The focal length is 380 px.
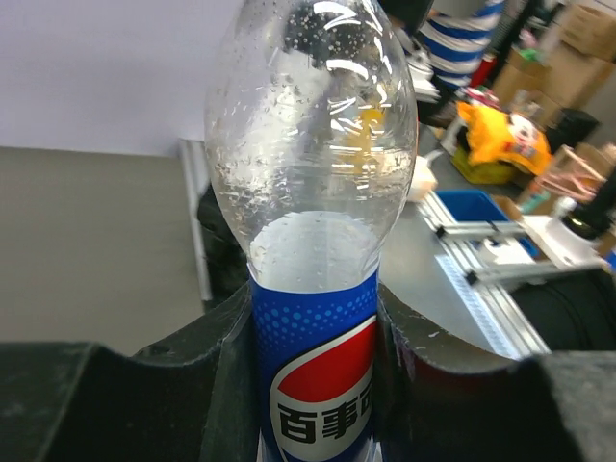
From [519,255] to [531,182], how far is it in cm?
209.4

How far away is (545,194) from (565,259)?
5.445ft

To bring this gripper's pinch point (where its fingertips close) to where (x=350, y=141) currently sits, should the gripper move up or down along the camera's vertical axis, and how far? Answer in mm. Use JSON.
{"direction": "up", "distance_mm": 41}

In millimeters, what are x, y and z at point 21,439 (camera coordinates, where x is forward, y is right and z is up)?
(30, -23, -17)

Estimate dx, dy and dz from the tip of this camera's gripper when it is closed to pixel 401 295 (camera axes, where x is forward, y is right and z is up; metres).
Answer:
(0.522, 0.158, -0.096)

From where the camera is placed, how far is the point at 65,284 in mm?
495

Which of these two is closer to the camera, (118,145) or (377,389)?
(377,389)

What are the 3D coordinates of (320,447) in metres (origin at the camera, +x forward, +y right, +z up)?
(0.103, 0.002, -0.059)

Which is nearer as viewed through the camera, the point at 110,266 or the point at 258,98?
the point at 258,98

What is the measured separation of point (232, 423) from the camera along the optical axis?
7.6cm

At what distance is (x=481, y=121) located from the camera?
256.0 centimetres

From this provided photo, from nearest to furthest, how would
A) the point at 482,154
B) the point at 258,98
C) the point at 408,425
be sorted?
1. the point at 408,425
2. the point at 258,98
3. the point at 482,154

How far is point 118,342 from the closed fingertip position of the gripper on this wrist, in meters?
0.417

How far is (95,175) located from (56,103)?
0.135 m

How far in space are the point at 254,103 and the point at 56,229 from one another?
58.4 cm

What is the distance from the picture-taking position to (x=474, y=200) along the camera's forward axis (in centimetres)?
172.1

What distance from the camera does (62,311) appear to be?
0.469m

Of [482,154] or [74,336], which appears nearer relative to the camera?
[74,336]

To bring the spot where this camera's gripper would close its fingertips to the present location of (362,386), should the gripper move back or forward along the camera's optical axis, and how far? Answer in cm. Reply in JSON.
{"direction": "back", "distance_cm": 4.5}

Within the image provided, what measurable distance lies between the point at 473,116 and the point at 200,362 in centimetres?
296.0

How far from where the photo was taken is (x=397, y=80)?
94mm

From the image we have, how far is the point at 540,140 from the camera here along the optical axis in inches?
102.01

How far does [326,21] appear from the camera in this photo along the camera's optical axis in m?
0.088

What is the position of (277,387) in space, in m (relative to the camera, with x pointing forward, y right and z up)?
(0.101, -0.010, -0.042)

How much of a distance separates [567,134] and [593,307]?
302.9 cm

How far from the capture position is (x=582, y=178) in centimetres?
209.2

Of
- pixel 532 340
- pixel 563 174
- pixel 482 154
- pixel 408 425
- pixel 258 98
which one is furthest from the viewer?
pixel 482 154
